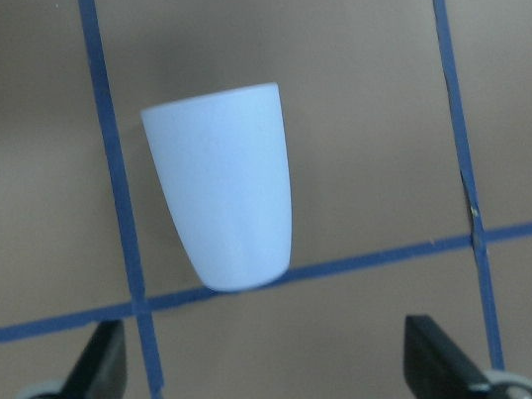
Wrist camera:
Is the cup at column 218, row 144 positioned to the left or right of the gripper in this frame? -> I'm going with left.
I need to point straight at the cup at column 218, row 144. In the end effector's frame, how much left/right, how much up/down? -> It's 1.7 centimeters to the left and 5.9 centimeters up in the gripper's frame.
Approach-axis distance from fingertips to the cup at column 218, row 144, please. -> The cup at column 218, row 144: 7.9 centimeters.
